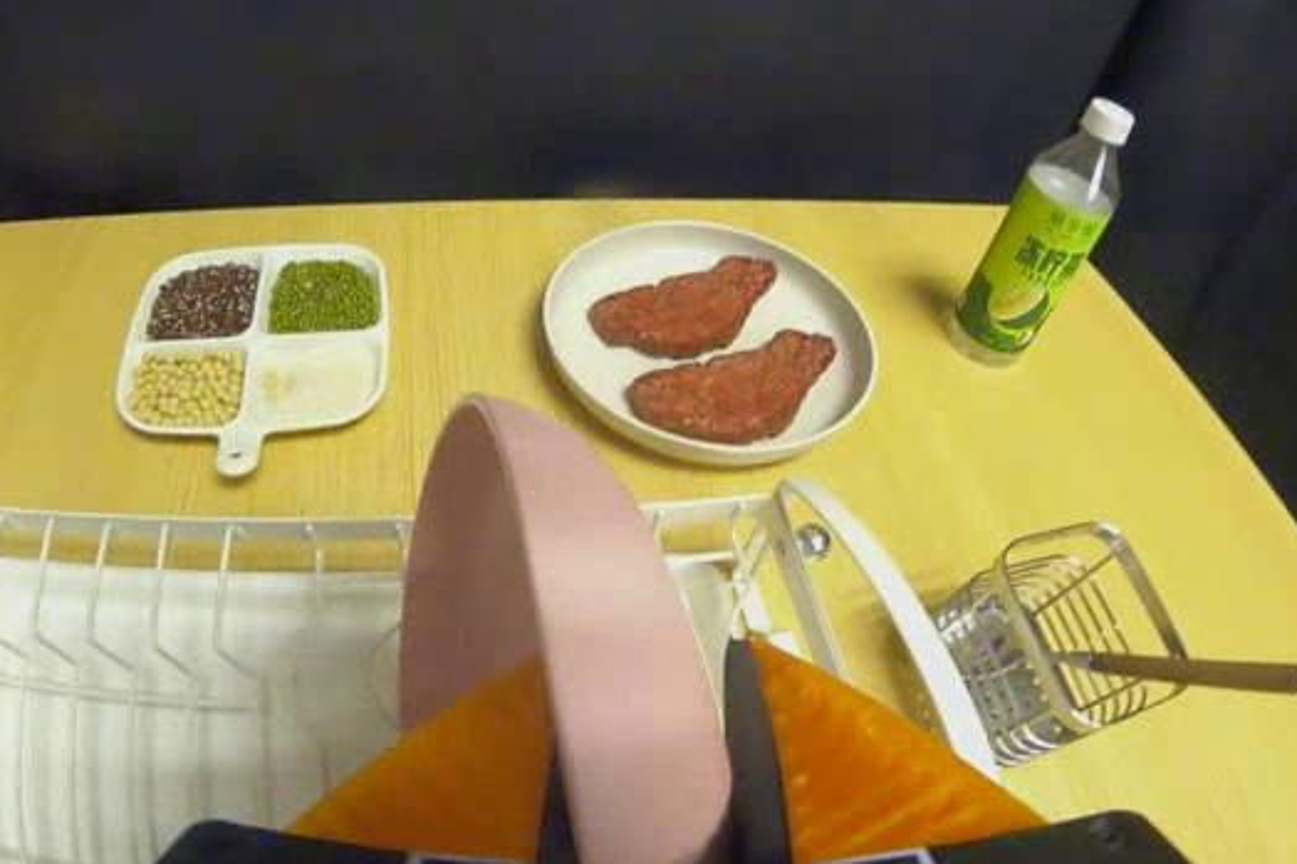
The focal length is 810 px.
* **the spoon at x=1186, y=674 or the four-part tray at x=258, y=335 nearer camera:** spoon
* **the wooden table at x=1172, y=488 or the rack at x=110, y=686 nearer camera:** rack
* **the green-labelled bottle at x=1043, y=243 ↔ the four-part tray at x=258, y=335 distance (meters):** 0.465
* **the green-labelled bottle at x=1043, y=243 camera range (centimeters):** 45.6
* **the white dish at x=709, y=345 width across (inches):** 7.9
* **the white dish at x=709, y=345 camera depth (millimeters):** 481
